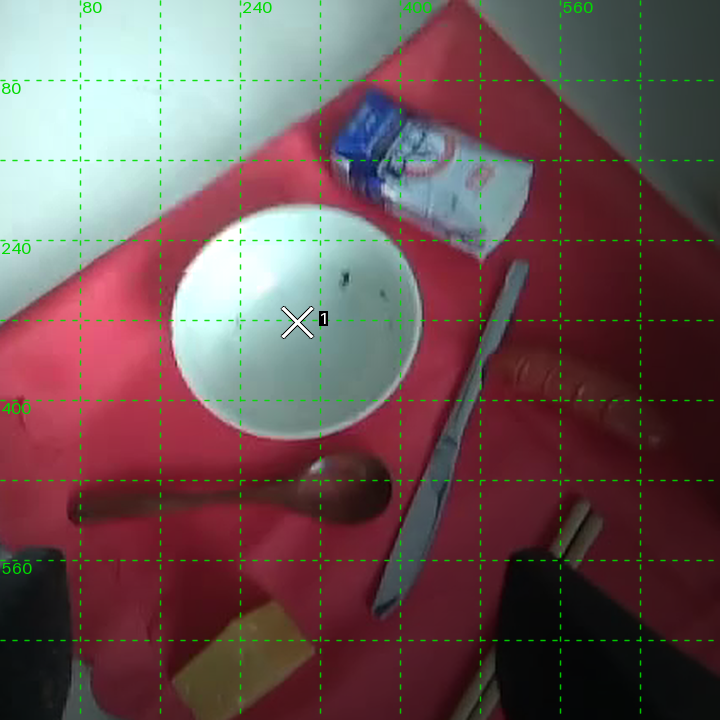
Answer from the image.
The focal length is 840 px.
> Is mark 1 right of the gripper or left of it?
Right
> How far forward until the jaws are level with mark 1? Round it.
Roughly 0.36 m
